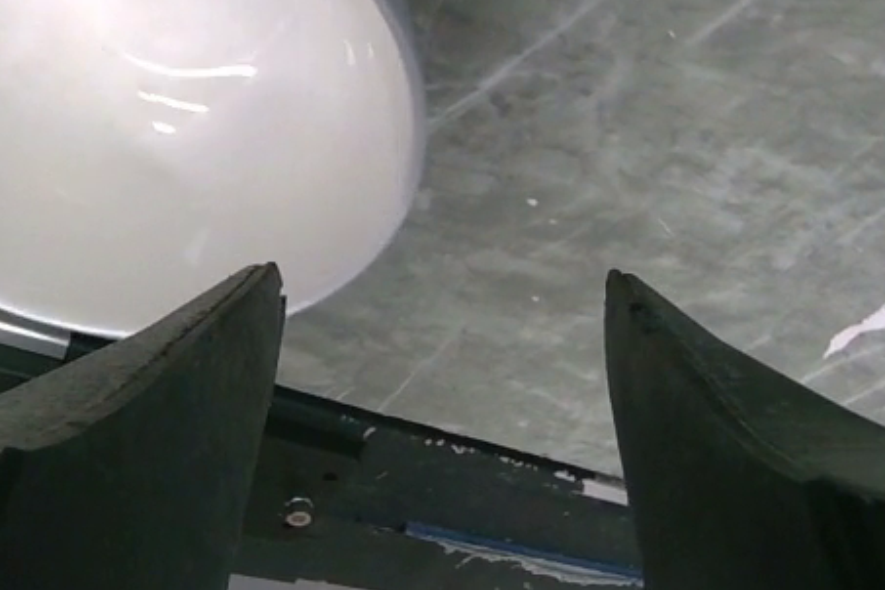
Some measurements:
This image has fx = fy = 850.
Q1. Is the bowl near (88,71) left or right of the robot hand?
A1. Left

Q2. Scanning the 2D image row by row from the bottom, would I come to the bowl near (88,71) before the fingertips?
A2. No

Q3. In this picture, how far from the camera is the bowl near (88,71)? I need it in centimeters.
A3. Approx. 17.6 centimeters

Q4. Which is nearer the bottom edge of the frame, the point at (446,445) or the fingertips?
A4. The point at (446,445)

